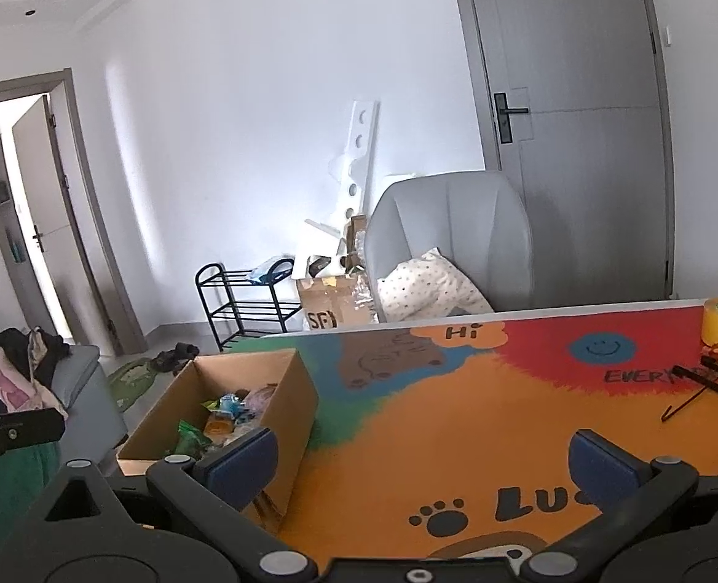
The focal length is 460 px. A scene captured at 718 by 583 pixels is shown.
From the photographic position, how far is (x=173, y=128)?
8.069ft

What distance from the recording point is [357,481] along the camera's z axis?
1.444 ft

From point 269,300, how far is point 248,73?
1259mm

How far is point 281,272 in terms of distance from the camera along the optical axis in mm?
2235

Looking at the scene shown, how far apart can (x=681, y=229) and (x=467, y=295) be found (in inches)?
48.07

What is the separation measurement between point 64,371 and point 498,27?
7.611 feet

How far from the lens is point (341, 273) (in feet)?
7.00

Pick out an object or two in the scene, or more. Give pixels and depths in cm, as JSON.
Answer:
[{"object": "bare orange mat", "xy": [468, 425], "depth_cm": 47.9}]

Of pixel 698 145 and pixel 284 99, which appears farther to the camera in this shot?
pixel 284 99

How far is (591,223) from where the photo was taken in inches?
74.77

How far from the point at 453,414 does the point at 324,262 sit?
1798mm

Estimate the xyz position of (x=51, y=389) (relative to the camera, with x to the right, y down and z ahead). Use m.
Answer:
(-1.252, 0.358, 1.512)

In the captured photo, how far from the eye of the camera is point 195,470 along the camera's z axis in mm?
95

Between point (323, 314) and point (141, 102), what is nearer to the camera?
point (323, 314)

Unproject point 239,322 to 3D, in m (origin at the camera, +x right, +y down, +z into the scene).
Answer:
(-0.739, 0.184, 2.766)

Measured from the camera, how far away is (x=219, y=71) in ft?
7.30

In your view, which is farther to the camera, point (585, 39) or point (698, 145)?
point (585, 39)

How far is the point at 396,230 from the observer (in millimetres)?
1288
